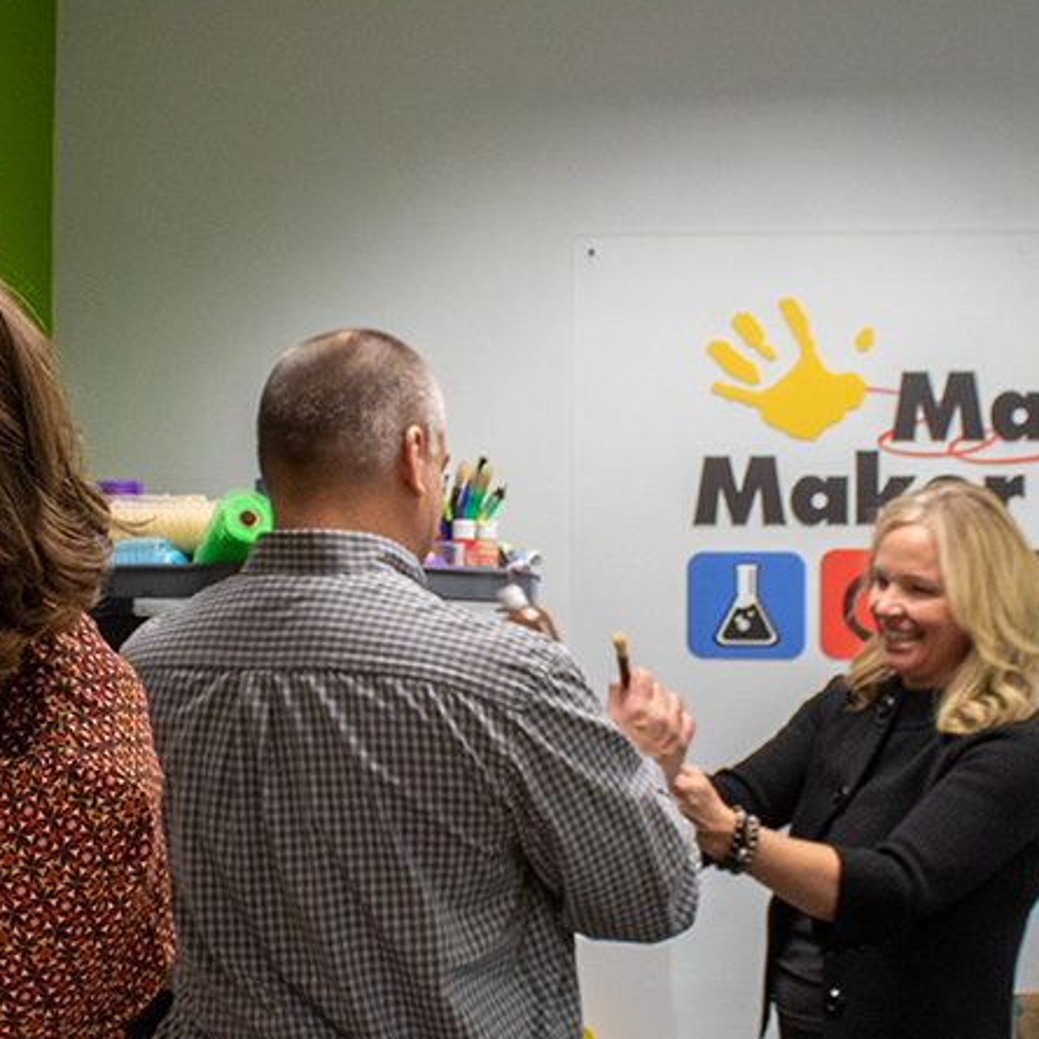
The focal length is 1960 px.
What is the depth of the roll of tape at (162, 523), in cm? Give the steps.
Endpoints: (109, 512), (212, 512)
Real span ≈ 13.9 cm
Span in pixels = 212 - 109 = 103 px
Distance from the camera = focal length * real span / span in pixels = 1960 * 13.9 / 103 = 264.5 cm
